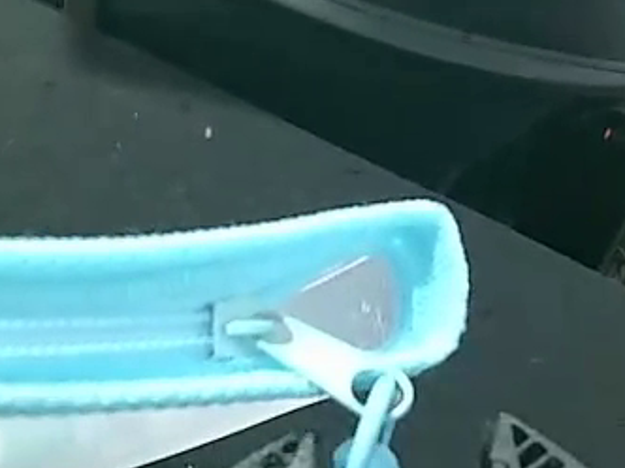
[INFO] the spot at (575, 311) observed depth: 41.7 cm
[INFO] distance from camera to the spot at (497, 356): 37.8 cm
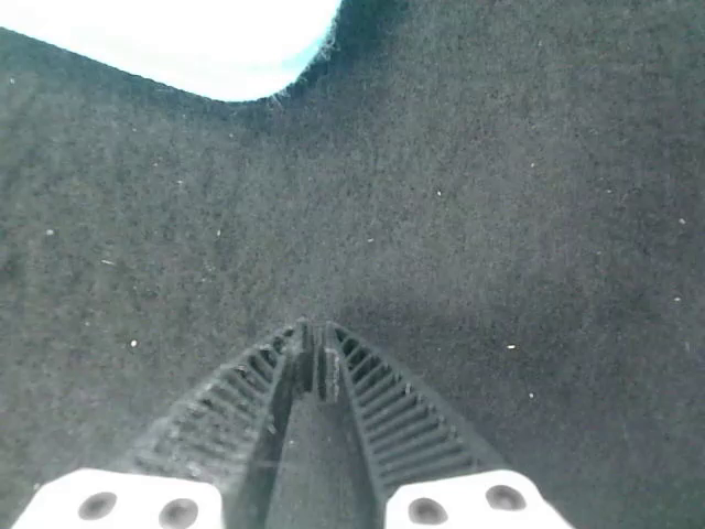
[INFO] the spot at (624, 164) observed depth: 14.2 cm
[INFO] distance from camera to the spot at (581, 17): 14.4 cm
